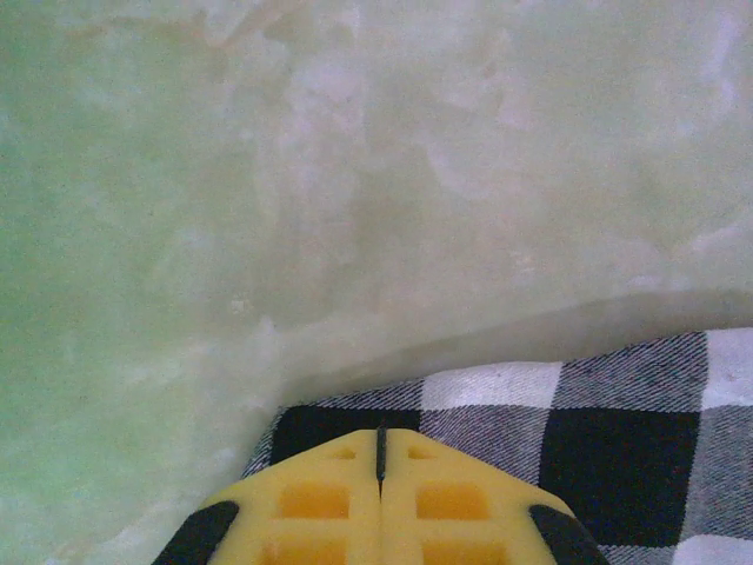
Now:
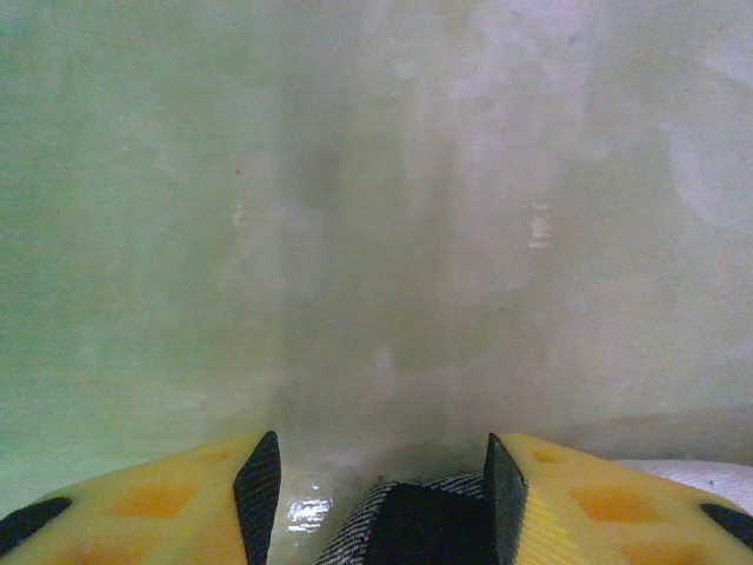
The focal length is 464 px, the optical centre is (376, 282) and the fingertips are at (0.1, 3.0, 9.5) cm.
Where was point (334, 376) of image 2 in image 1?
[237, 341]
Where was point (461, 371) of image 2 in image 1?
[322, 325]
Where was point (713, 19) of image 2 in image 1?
[435, 72]
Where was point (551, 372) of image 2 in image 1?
[384, 315]
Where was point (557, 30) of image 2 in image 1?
[337, 94]
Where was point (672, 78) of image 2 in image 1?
[418, 110]
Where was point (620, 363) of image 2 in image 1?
[431, 301]
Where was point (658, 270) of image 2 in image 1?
[440, 233]
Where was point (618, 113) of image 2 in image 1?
[388, 137]
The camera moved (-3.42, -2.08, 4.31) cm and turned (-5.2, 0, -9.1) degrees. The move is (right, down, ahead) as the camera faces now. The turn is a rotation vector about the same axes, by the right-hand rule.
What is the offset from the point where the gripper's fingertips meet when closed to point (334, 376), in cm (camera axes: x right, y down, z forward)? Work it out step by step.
Same point in image 1: (237, 341)
Lens distortion: small
Without the rotation = (237, 341) rotated by (5.2, 0, 9.1) degrees = (234, 276)
Parallax in x = 234 - 334 = -100 px
Pixels from centre = 234 - 376 = -142 px
Depth = (focal length * move right - pixels from centre * move ahead) / parallax = (464 * (-3.42) - (-142) * 4.31) / (-100) = (-1586.88 - (-612.02)) / (-100) = -974.86 / (-100) = 9.7 cm
Right of the camera = (x - centre x) * depth / focal length = (334 - 376) * 9.7 / 464 = -0.9 cm
Down from the camera = (y - centre y) * depth / focal length = (376 - 282) * 9.7 / 464 = 2.0 cm
Offset = (right, down, depth) - fingertips = (-0.9, 2.0, 9.7) - (0.1, 3.0, 9.5) = (-1.0, -1.0, 0.2) cm
Would the fingertips close on that exact spot? maybe
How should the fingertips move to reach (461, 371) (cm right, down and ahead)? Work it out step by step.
Same point in image 1: (322, 325)
Lens distortion: small
Without the rotation = (322, 325) rotated by (5.2, 0, 9.1) degrees = (319, 274)
Parallax in x = 319 - 461 = -142 px
Pixels from centre = 319 - 376 = -57 px
Depth = (focal length * move right - pixels from centre * move ahead) / parallax = (464 * (-3.42) - (-57) * 4.31) / (-142) = (-1586.88 - (-245.67)) / (-142) = -1341.21 / (-142) = 9.4 cm
Right of the camera = (x - centre x) * depth / focal length = (461 - 376) * 9.4 / 464 = 1.7 cm
Down from the camera = (y - centre y) * depth / focal length = (371 - 282) * 9.4 / 464 = 1.8 cm
Offset = (right, down, depth) - fingertips = (1.7, 1.8, 9.4) - (0.1, 3.0, 9.5) = (1.6, -1.2, -0.1) cm
Would the fingertips close on that exact spot? maybe
